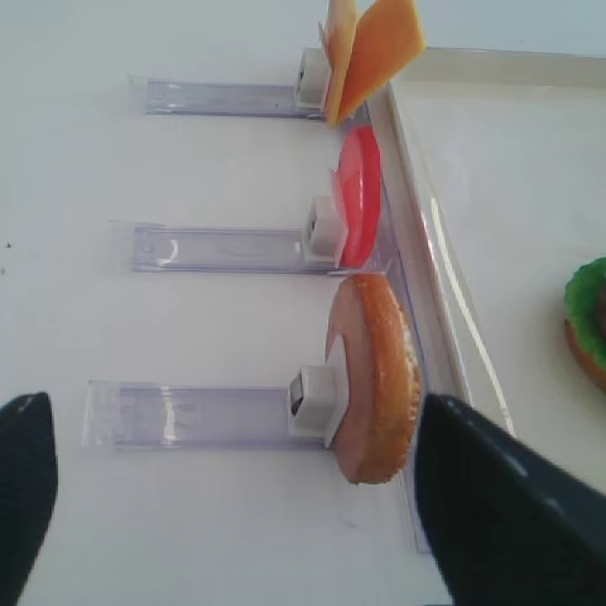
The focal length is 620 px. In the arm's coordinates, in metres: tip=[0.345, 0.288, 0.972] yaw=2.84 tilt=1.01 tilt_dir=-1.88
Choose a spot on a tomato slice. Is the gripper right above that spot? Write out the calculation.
Tomato slice: pixel (357, 179)
Where the gripper would land: (223, 600)
Offset right in the picture ≈ 0.074 m
Offset up in the picture ≈ 0.198 m
Picture right, in the arm's axes = (cos(yaw), sin(yaw)) = (cos(2.84), sin(2.84)) = (-0.955, 0.297)
Picture up, in the arm's axes = (-sin(yaw), cos(yaw)) = (-0.297, -0.955)
Move = offset right × picture right + offset up × picture up = 0.074 × (-0.955, 0.297) + 0.198 × (-0.297, -0.955) = (-0.129, -0.167) m
Target = tip + move = (0.345, 0.288) + (-0.129, -0.167) = (0.216, 0.121) m
Length of the move = √((-0.129)² + (-0.167)²) = 0.211 m
Lined up (within 0.02 m)? 0.211 ≥ 0.02, so no
